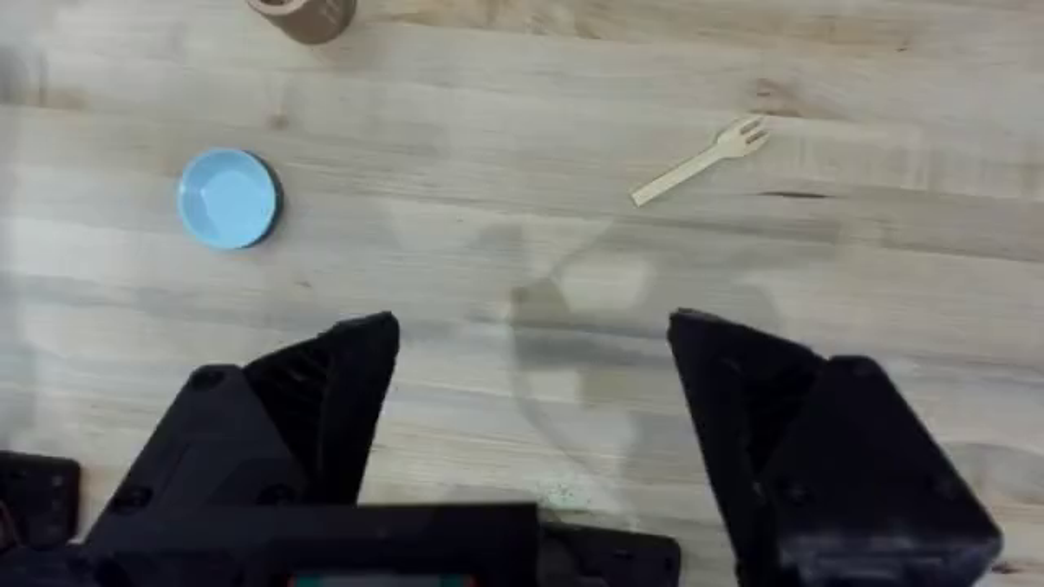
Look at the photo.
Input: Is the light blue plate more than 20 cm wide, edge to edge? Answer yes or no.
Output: No
